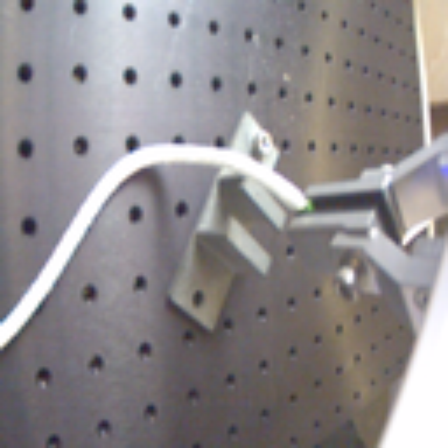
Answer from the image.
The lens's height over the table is 16.0 cm.
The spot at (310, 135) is 0.0 cm above the table.
